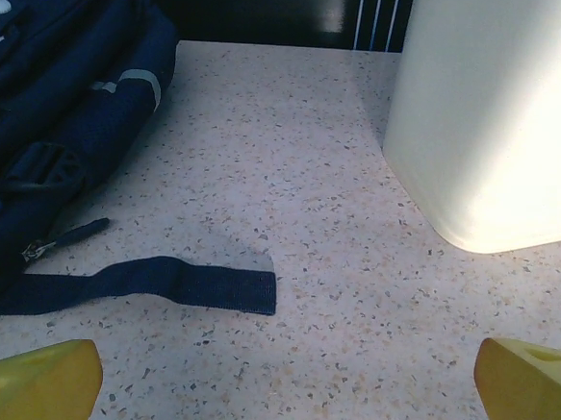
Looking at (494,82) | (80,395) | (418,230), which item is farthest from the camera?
(418,230)

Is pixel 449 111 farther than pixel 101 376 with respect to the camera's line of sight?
Yes

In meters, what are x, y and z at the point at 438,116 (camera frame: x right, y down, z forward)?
(0.084, -0.050, 0.202)

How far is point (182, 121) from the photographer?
30.2 centimetres

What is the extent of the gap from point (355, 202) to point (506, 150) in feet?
0.30

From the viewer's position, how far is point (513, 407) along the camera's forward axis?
78mm

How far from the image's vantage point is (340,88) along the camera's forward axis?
348 mm

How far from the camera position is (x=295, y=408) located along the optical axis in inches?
5.95

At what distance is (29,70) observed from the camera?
22.7 centimetres

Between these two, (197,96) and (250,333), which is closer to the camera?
(250,333)

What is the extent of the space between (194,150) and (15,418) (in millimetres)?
225

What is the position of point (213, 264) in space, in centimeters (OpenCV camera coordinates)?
(-3.6, 3.0, 20.2)

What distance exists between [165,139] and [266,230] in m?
0.12

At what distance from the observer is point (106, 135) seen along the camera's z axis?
0.22 meters

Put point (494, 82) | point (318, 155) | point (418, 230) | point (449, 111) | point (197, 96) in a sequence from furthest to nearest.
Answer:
point (197, 96), point (318, 155), point (418, 230), point (449, 111), point (494, 82)

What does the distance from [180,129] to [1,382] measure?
245mm

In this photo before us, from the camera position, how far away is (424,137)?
0.716 ft

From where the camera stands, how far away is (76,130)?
21.4 cm

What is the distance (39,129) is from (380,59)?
323mm

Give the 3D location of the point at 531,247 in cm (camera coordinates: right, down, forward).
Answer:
(14.6, 2.2, 21.6)

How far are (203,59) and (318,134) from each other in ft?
0.56

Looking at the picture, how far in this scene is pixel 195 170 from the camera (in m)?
0.26

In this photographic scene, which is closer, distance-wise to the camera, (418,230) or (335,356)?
(335,356)
